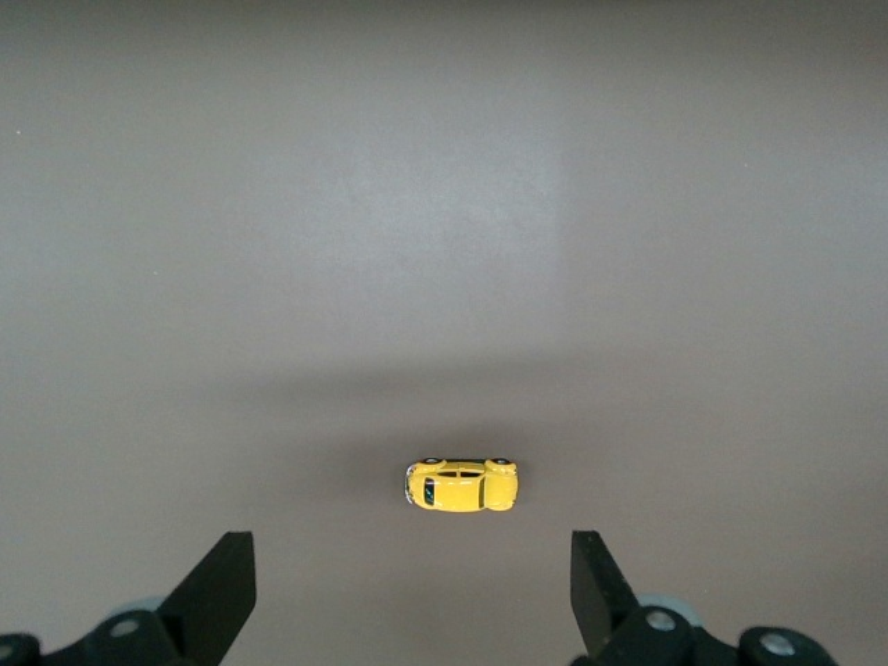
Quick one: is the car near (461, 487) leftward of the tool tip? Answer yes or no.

No

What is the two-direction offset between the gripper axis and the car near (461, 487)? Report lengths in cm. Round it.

right by 2 and down by 10

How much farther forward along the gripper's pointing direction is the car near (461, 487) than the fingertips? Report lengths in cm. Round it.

33

